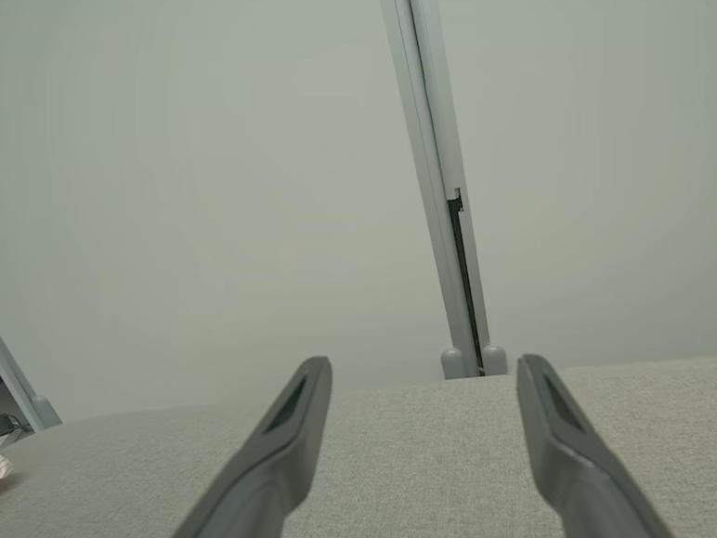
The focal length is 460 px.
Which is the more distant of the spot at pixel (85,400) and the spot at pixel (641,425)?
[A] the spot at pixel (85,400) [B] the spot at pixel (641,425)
A
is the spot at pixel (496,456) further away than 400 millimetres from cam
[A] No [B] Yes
A
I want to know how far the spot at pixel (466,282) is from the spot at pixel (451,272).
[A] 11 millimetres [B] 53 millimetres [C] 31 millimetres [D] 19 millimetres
C
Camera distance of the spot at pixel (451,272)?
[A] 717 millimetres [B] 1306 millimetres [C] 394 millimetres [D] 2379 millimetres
A
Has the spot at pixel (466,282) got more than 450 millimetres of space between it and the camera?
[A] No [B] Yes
B
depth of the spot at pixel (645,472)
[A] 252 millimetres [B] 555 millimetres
A
